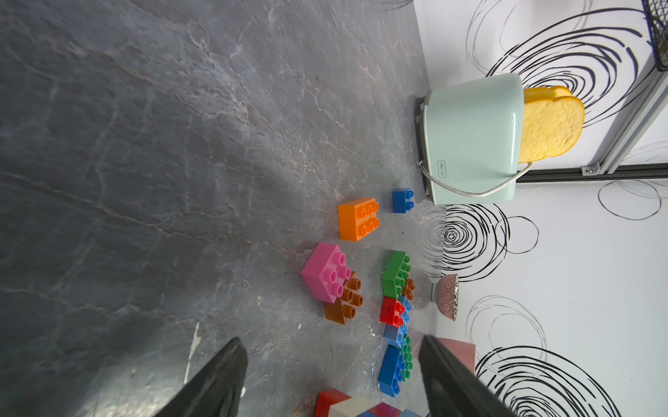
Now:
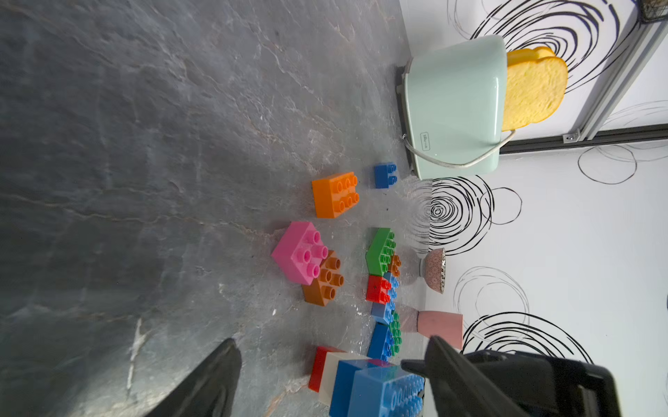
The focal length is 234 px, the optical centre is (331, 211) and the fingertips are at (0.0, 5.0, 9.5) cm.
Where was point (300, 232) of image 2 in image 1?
[328, 253]
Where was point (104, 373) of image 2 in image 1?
[169, 368]
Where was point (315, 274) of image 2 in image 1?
[339, 293]
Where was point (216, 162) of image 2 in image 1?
[263, 189]
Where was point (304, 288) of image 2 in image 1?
[326, 306]
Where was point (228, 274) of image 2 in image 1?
[266, 288]
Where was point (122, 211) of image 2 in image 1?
[194, 230]
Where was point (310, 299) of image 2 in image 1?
[331, 316]
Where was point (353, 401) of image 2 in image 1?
out of view
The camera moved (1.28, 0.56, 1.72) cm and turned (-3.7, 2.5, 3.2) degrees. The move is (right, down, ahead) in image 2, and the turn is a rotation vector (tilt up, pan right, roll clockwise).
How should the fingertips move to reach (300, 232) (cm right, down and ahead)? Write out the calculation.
Match in image 1: (328, 253)
Lens distortion: small
Corrected for the turn = (328, 253) rotated by (3.7, -2.5, -3.2) degrees = (320, 238)
Parallax in x = 320 − 300 = 20 px
Pixels from centre = 320 − 331 = -11 px
Depth = (focal length × move right − pixels from centre × move ahead) / parallax = (234 × 1.28 − (-11) × 1.72) / 20 = (299.52 − (-18.92)) / 20 = 318.44 / 20 = 15.9 cm
Right of the camera = (x − centre x) × depth / focal length = (300 − 331) × 15.9 / 234 = -2.1 cm
Down from the camera = (y − centre y) × depth / focal length = (232 − 211) × 15.9 / 234 = 1.4 cm
From the fingertips = (right, down, depth) − fingertips = (-2.1, 1.4, 15.9) − (0.0, 5.0, 9.5) = (-2.1, -3.6, 6.4) cm
Between the fingers? no
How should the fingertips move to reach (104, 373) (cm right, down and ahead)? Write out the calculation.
Match in image 1: (169, 368)
Lens distortion: small
Corrected for the turn = (169, 368) rotated by (3.7, -2.5, -3.2) degrees = (169, 360)
Parallax in x = 169 − 104 = 65 px
Pixels from centre = 169 − 331 = -162 px
Depth = (focal length × move right − pixels from centre × move ahead) / parallax = (234 × 1.28 − (-162) × 1.72) / 65 = (299.52 − (-278.64)) / 65 = 578.16 / 65 = 8.9 cm
Right of the camera ≈ -8.7 cm
Down from the camera ≈ 5.8 cm
From the fingertips = (right, down, depth) − fingertips = (-8.7, 5.8, 8.9) − (0.0, 5.0, 9.5) = (-8.7, 0.8, -0.6) cm
Between the fingers? no
